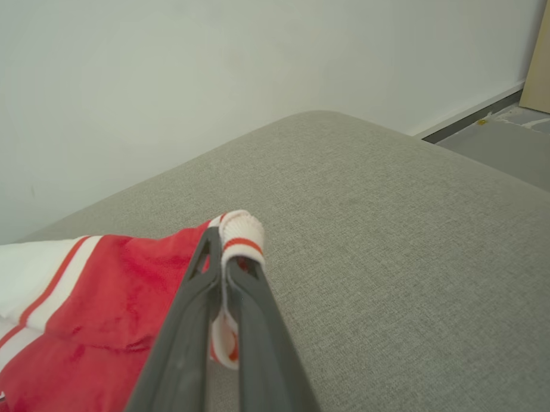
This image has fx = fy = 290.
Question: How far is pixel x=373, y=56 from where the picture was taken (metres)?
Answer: 0.658 m

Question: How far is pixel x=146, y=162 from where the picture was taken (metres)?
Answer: 0.540 m

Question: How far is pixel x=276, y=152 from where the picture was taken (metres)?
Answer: 0.362 m

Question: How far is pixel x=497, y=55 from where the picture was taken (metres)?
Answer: 0.816 m

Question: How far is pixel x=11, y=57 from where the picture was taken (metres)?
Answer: 0.382 m

